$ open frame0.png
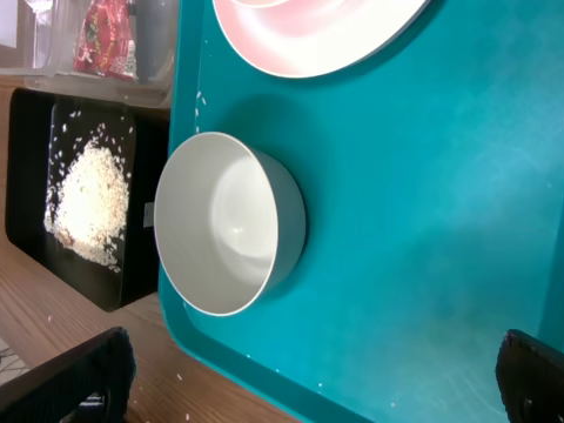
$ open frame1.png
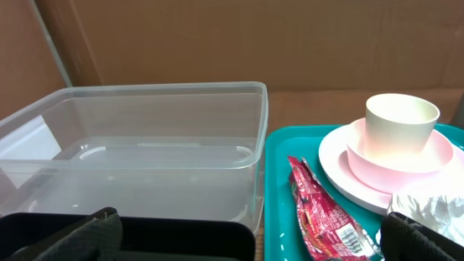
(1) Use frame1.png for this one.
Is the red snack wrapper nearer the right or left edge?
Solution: right
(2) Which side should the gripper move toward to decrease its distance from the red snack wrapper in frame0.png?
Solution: left
